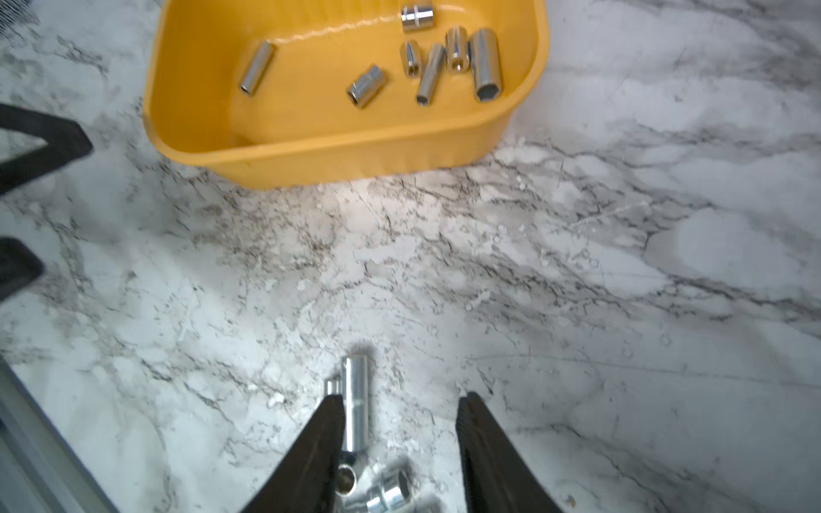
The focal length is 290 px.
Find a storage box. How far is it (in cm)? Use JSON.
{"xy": [355, 155], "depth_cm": 17.1}
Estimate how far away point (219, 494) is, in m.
0.181
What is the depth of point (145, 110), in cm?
17.9
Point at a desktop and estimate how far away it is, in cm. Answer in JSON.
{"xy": [578, 266], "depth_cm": 18.2}
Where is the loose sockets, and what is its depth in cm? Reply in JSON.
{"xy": [355, 400], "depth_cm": 17.0}
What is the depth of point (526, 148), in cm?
20.6
